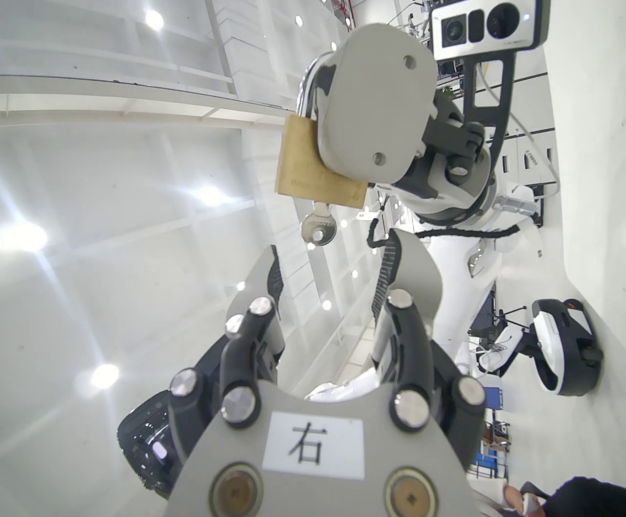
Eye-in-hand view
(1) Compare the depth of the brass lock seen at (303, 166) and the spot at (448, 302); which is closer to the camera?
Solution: The brass lock seen at (303, 166) is closest.
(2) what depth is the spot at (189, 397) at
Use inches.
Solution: The depth is 2.9 in.
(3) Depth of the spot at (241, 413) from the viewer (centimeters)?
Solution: I'd estimate 6.2 cm.
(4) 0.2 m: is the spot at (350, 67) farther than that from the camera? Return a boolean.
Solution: false
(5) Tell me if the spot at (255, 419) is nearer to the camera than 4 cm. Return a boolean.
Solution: false
